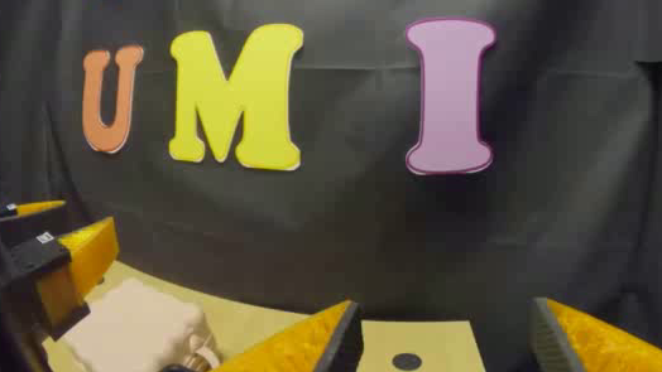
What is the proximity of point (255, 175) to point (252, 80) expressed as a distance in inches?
8.60

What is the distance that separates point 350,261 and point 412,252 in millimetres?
130

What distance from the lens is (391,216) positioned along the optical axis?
2.562 ft

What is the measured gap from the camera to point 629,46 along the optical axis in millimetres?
619

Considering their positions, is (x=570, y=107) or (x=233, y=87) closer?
(x=570, y=107)

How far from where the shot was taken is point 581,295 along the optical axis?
0.75 m

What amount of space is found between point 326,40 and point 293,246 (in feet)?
1.56

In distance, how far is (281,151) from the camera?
78.8cm

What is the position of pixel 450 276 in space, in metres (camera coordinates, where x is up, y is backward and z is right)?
(-0.223, -0.799, 0.239)

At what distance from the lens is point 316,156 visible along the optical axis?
773mm

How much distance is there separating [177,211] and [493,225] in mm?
715

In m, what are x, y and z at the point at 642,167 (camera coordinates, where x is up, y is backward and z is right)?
(0.024, -0.660, 0.653)

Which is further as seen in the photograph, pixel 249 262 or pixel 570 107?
pixel 249 262

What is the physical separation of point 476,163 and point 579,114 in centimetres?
24.7

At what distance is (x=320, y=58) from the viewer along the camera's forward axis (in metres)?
0.74

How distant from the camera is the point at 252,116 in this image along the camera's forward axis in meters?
0.79

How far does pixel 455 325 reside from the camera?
31.49 inches

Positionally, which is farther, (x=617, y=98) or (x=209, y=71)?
(x=209, y=71)

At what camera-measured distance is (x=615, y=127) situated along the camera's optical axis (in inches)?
25.92

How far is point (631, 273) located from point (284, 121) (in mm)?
860

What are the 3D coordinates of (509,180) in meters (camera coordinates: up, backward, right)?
(0.005, -0.726, 0.347)
